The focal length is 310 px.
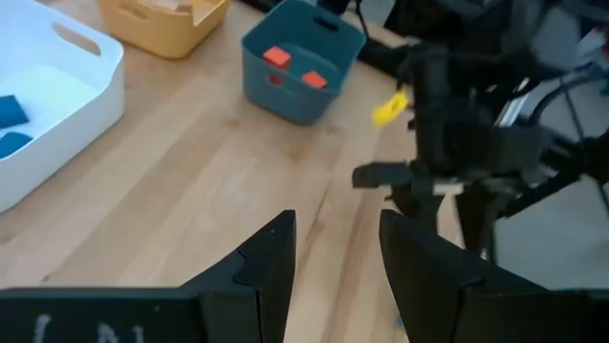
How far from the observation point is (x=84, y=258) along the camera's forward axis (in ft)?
0.871

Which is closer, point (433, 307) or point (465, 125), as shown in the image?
point (433, 307)

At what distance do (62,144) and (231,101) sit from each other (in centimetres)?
20.4

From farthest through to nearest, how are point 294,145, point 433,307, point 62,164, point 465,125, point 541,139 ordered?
point 294,145 > point 62,164 > point 465,125 > point 541,139 > point 433,307

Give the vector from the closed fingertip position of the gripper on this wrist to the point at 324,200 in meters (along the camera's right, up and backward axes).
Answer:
(0.012, -0.013, -0.272)

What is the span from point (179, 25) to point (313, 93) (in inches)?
7.67

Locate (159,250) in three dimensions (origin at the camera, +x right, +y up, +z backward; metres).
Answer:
(-0.139, -0.071, -0.289)

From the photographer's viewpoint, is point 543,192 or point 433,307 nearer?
point 433,307

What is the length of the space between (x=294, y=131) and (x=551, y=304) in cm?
40.4

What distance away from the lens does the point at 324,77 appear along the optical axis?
1.712ft

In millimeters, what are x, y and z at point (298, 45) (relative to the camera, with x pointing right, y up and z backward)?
(-15, 226, -539)

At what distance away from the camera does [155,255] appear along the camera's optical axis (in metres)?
0.285

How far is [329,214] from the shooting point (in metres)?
0.371

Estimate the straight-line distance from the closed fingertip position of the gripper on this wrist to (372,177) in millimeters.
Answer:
150

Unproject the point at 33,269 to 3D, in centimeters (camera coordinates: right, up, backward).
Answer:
(-22.4, -7.7, -25.0)

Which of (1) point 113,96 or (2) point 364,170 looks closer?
(2) point 364,170

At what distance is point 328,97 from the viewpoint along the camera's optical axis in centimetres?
39.4

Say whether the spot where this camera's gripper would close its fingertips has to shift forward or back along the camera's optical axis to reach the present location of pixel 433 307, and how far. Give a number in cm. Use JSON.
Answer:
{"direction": "back", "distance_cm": 4.0}

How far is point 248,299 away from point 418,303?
0.151 feet

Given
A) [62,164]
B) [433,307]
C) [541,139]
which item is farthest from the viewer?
[62,164]

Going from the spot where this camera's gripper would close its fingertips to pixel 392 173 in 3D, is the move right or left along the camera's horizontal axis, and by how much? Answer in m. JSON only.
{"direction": "right", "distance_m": 0.059}

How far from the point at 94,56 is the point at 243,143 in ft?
0.608

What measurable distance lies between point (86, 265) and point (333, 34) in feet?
1.529

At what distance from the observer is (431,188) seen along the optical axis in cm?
26.0

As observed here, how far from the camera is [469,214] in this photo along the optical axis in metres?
0.303

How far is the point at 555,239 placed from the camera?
172.9 cm

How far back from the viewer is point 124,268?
0.271 meters
